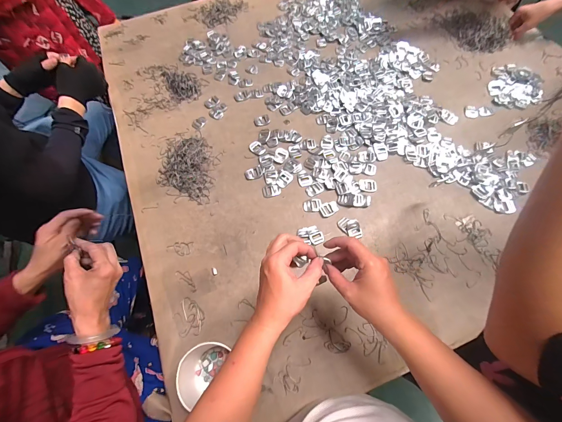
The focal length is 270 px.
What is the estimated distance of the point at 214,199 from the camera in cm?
60.2

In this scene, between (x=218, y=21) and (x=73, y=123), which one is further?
(x=218, y=21)

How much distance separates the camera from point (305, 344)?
473 millimetres

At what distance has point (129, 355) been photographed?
561 millimetres

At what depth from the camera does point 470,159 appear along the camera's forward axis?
60.1cm

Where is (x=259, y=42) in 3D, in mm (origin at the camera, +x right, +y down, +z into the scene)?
(-64, -508, 807)

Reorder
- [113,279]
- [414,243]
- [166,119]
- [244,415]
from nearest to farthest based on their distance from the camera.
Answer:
[244,415] → [113,279] → [414,243] → [166,119]

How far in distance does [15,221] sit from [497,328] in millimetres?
805

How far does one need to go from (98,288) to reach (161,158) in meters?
0.354

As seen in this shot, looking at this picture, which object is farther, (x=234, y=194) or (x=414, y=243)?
(x=234, y=194)

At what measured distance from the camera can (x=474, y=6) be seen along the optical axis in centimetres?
82.4

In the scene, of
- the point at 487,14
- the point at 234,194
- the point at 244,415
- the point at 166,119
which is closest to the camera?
the point at 244,415

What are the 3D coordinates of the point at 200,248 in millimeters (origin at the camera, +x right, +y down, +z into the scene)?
(-167, 79, 558)

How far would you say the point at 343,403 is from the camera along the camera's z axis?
0.375m

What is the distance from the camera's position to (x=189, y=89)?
2.378ft

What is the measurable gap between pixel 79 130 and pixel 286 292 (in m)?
0.581

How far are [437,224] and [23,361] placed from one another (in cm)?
72.3

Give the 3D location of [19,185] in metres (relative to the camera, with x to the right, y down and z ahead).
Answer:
(-0.487, -0.047, 0.498)

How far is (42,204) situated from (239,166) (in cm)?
41.6

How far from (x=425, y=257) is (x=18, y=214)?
0.810 meters

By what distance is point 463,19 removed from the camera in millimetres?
801

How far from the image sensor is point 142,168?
64.2 centimetres

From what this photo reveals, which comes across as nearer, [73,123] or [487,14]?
[73,123]
